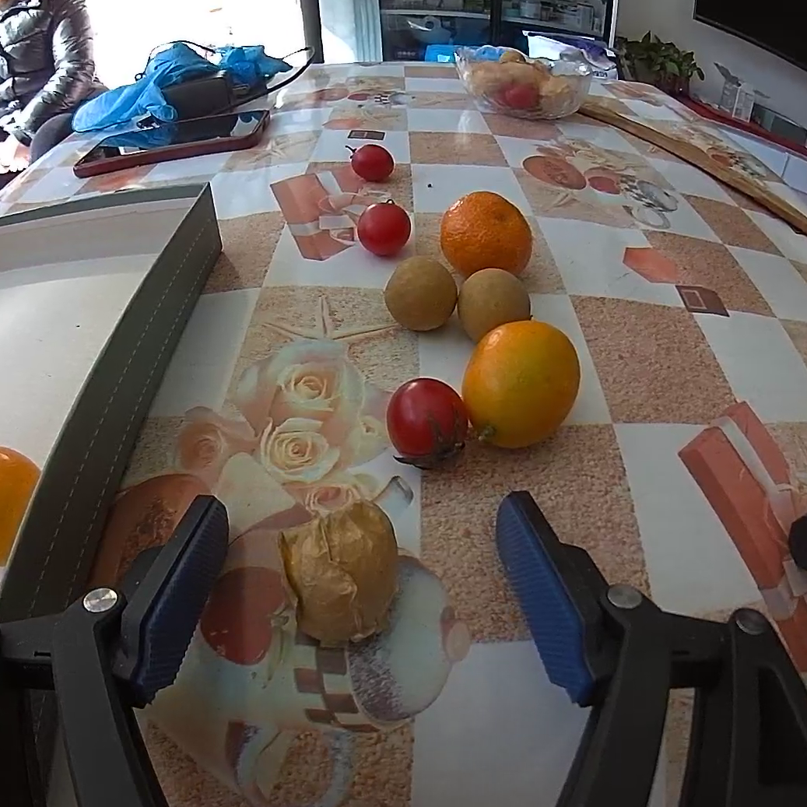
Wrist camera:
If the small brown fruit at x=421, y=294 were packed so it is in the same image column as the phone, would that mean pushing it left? yes
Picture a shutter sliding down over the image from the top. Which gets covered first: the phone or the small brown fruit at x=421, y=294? the phone
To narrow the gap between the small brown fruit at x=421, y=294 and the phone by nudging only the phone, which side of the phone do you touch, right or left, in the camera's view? left
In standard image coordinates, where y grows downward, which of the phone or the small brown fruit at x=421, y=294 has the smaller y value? the phone
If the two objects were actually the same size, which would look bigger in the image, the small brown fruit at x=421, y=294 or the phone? the small brown fruit
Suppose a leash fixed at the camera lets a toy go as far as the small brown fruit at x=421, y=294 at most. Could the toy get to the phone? no
